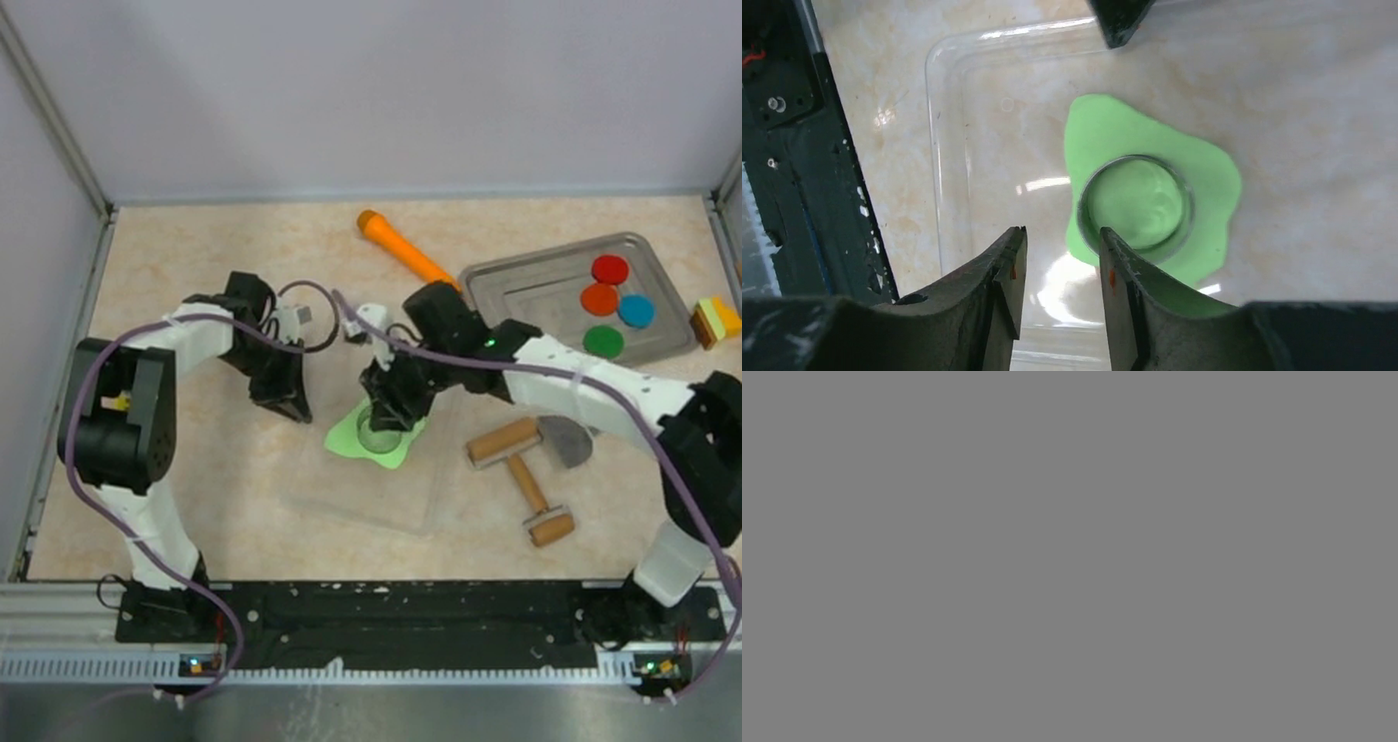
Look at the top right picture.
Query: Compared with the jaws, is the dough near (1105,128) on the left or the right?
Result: right
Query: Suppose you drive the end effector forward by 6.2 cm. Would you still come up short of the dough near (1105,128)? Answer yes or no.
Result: yes
